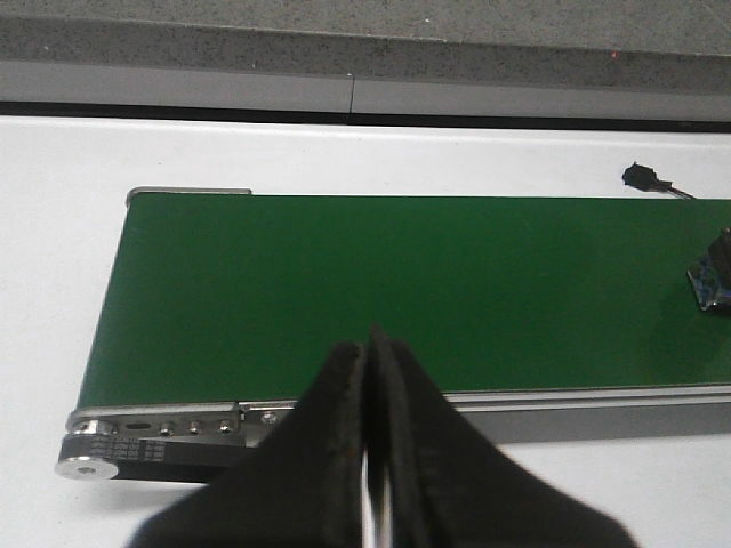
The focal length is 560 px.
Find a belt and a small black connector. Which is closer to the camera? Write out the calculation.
Belt: pixel (399, 284), depth ≈ 34.6 cm
Small black connector: pixel (647, 177), depth ≈ 53.5 cm
Comparison: 34.6 < 53.5
Closer to the camera: belt
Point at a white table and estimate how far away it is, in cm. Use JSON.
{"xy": [45, 284], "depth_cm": 39.3}
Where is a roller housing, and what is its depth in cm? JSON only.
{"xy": [147, 446], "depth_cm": 27.4}
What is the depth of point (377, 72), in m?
0.510
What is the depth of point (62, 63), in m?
0.477
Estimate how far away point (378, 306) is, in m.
0.333
